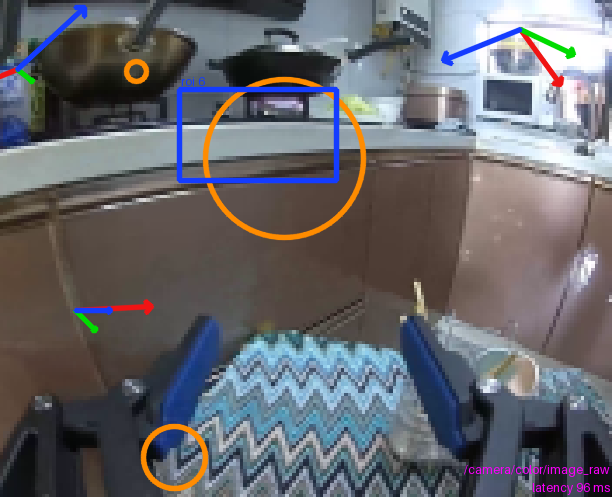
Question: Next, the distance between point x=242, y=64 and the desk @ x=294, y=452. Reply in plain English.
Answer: I'd say 758 mm.

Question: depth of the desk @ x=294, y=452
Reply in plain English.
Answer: It's 335 mm away.

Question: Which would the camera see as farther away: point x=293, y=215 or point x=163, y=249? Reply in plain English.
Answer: My answer is point x=293, y=215.

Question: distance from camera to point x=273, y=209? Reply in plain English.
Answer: I'd estimate 492 mm.

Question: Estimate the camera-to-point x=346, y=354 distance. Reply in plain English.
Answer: The camera is 504 mm from point x=346, y=354.

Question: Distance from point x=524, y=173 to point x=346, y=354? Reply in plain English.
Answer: Around 863 mm, point to point.

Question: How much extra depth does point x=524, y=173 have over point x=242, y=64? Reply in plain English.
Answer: It's 221 mm deeper.

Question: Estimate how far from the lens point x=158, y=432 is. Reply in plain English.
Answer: It's roughly 69 mm from the lens.

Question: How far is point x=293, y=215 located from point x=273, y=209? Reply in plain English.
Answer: Somewhere around 44 mm.

